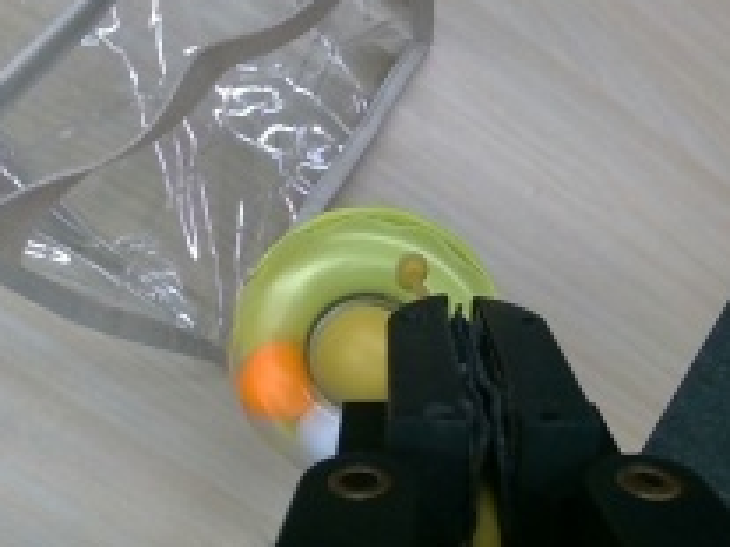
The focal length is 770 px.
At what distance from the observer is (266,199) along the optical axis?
399 mm

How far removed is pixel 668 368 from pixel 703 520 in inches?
15.14

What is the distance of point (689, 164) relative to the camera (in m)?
0.43

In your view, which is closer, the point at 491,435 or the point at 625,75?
the point at 491,435

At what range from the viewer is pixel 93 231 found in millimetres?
392

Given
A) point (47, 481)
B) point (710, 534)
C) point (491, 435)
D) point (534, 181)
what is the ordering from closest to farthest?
point (710, 534)
point (491, 435)
point (47, 481)
point (534, 181)

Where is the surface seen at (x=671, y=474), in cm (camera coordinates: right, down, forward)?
(3.0, 2.0, 7.3)

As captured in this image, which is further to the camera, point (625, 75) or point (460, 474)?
point (625, 75)

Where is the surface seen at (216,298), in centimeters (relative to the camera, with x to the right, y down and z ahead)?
(-7.5, 1.3, 39.4)

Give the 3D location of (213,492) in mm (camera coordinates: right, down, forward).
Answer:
(-77, 113, 391)

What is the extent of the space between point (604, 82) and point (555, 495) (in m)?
0.39

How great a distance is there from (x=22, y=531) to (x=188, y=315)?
0.14 meters

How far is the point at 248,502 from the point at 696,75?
1.120ft

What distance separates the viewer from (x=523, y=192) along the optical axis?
41.9cm

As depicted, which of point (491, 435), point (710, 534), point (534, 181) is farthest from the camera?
point (534, 181)

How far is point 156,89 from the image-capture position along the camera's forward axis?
399 millimetres

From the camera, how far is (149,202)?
0.40 metres

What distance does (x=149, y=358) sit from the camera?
0.39 m

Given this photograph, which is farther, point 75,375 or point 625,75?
point 625,75

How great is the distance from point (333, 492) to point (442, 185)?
0.35 meters

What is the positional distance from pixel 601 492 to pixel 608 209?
37.5 centimetres

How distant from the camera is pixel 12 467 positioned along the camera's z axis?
15.04 inches

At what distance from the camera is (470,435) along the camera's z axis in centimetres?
8.2
